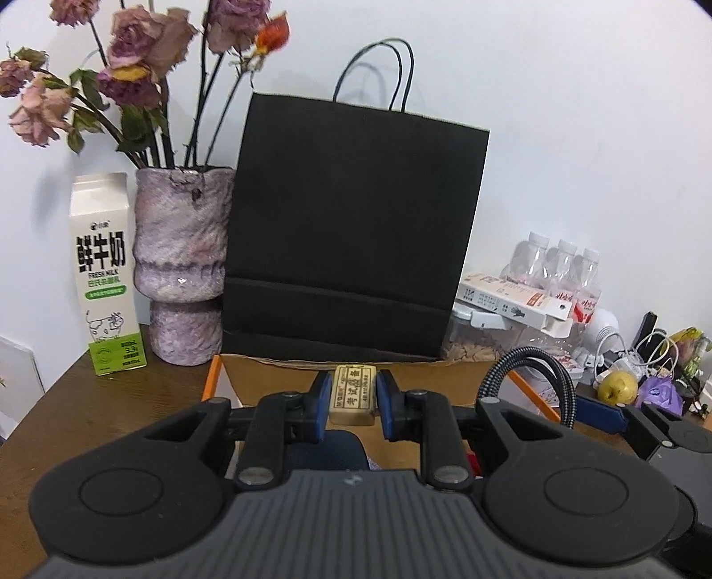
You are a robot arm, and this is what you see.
### More than 23 cm between the camera and the point at (345,408)?
A: No
B: Yes
A

### Report the depth value at the point at (170,336).
A: 64.6 cm
B: 35.8 cm
B

### please estimate depth for the point at (115,253)
A: 18.3 cm
B: 11.6 cm
C: 28.7 cm
C

### Next: the point at (176,206) or the point at (281,344), which is closer to the camera?
A: the point at (281,344)
B: the point at (176,206)
B

